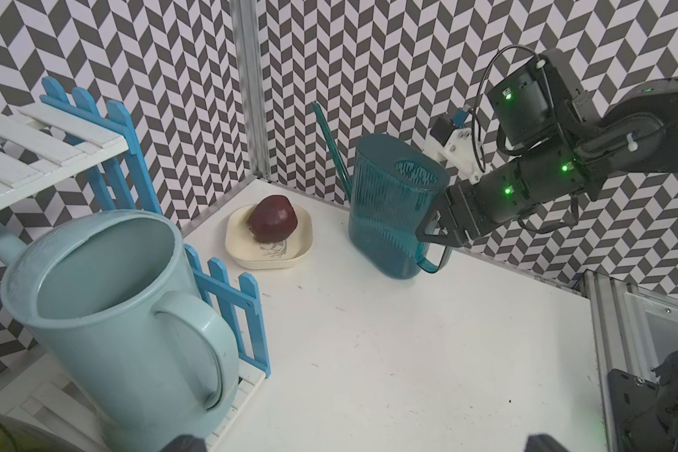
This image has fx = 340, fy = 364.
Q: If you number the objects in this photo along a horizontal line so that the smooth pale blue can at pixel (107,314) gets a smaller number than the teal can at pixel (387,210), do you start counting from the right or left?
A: left
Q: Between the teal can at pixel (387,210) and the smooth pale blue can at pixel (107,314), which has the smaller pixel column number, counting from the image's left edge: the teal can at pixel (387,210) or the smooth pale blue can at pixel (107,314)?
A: the smooth pale blue can
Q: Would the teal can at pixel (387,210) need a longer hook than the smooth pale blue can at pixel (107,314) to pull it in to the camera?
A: yes
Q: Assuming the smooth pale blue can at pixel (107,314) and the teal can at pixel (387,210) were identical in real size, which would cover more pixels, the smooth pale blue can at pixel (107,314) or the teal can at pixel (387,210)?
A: the smooth pale blue can
